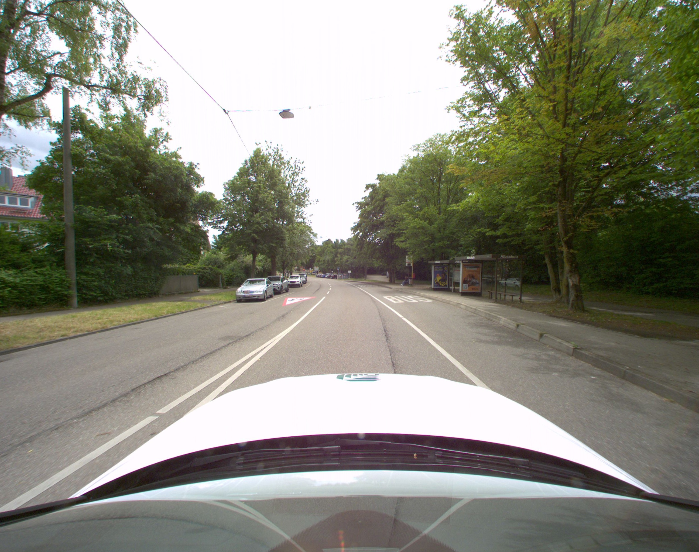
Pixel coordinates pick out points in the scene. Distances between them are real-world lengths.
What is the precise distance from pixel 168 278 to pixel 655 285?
26694 millimetres

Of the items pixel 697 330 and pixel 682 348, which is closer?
pixel 682 348

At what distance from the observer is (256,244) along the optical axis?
21964 mm

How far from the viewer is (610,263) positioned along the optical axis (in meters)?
14.2

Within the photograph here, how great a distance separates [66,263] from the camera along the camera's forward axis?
1105 centimetres

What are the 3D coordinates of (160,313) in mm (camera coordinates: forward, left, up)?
(10379, 7679, -1524)

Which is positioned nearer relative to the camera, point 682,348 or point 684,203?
point 682,348

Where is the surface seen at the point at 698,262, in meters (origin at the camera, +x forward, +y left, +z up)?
(10.85, -14.26, 0.48)

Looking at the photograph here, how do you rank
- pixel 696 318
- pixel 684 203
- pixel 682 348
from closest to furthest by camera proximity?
pixel 682 348, pixel 696 318, pixel 684 203

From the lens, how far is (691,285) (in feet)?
38.3

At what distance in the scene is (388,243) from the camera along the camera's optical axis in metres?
40.0

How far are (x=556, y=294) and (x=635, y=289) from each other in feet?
19.6

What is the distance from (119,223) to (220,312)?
7569 mm

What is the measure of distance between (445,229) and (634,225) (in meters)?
12.0

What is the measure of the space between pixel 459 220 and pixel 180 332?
23.5 metres

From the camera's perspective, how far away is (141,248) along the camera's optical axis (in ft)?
45.9

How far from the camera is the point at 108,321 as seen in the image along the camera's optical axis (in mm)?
8392

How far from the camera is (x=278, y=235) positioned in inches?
898

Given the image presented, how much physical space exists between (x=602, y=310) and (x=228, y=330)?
13.3 m

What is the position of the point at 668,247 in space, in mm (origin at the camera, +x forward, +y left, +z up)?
(12401, -14885, 1288)

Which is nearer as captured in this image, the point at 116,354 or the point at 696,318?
the point at 116,354

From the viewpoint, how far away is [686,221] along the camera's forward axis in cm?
1144

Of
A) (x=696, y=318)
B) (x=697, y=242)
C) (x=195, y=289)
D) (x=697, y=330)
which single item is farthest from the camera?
(x=195, y=289)
